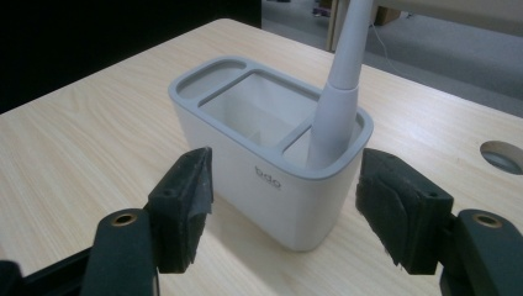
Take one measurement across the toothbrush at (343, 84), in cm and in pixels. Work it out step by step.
Physical size ~ 1.5 cm
Edge pixels: (327, 81), (357, 88)
Apparent size = sqrt((357 - 327)**2 + (88 - 81)**2) = 31 px
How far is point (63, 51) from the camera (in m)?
0.722
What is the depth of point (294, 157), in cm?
19.4
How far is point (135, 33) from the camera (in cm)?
88.3
